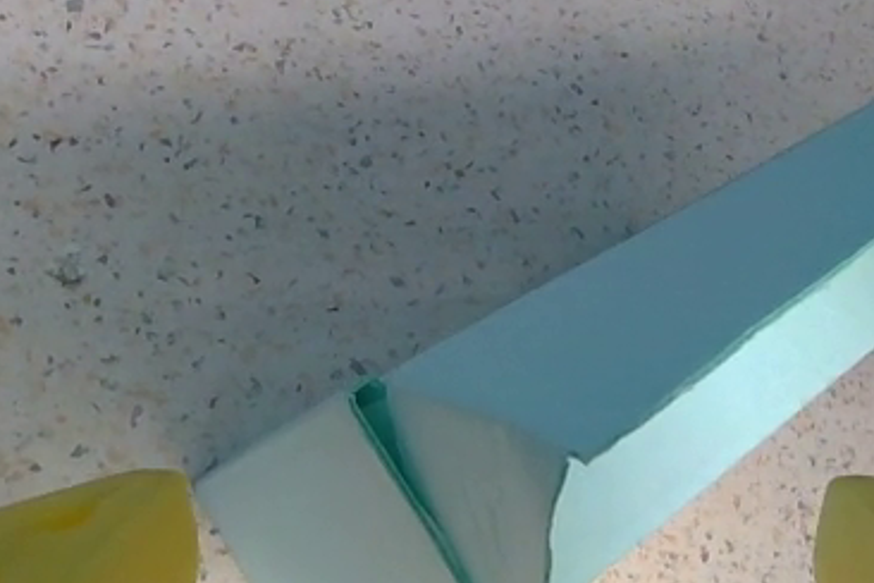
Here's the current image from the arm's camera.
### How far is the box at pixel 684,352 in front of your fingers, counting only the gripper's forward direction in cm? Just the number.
3.1

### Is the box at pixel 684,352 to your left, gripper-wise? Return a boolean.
False

